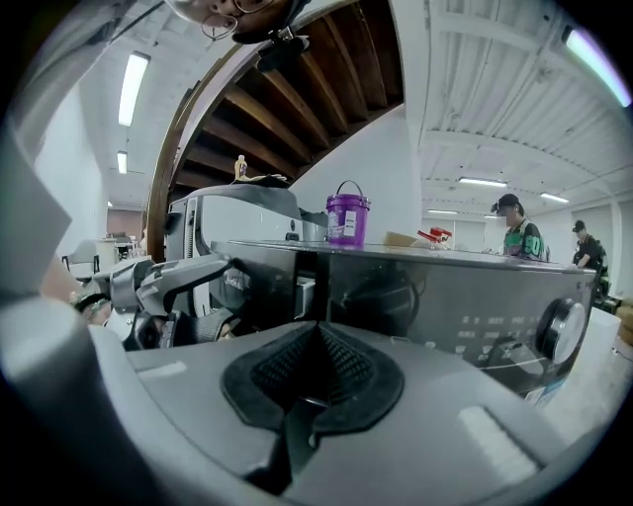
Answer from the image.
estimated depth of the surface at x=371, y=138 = 5 feet.
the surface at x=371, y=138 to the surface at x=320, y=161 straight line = 2 feet.
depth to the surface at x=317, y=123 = 4 feet.
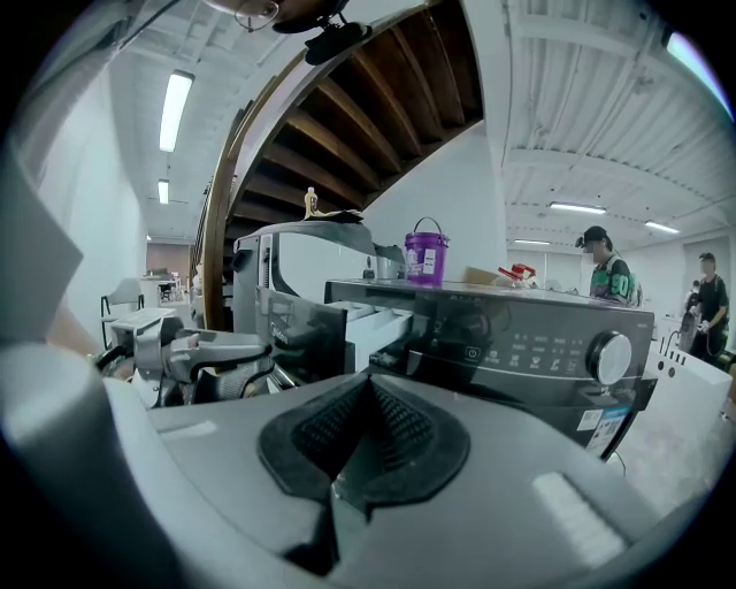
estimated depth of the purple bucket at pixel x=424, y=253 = 2 feet.
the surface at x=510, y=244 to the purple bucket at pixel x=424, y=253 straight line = 21 feet.
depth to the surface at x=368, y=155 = 4 feet.
